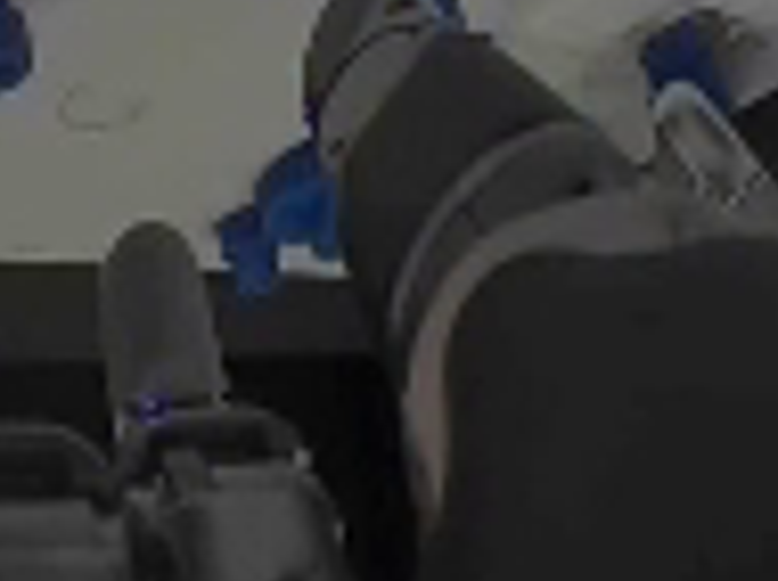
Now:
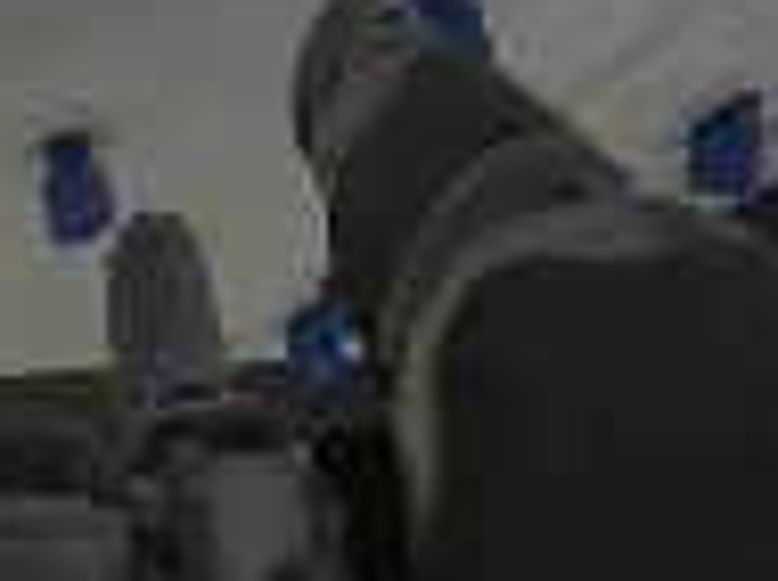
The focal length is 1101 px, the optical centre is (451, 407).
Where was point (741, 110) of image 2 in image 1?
[695, 28]
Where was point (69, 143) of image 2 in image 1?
out of view
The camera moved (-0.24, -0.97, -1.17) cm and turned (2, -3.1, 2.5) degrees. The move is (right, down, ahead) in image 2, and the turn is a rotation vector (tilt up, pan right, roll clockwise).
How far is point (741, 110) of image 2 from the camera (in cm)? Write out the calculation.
Same point in image 1: (695, 28)
Lens distortion: too large to triangulate
Depth by eye ≈ 30.8 cm
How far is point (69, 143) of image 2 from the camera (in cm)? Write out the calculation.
Same point in image 1: out of view, so can't triangulate
Depth by eye ≈ 19.3 cm
